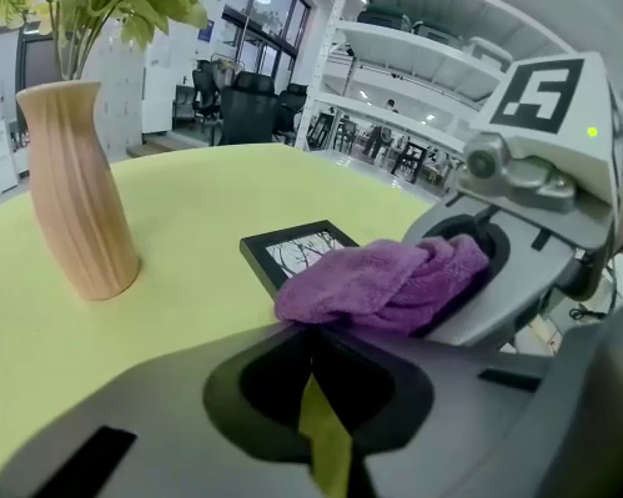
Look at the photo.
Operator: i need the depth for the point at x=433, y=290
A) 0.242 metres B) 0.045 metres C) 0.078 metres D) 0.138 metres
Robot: C
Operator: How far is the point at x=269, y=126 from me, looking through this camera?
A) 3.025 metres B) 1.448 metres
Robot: B
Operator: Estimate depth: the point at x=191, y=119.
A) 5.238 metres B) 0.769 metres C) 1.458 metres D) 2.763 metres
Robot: D
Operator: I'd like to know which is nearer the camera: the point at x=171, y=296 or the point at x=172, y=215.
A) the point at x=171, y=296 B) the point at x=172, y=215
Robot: A
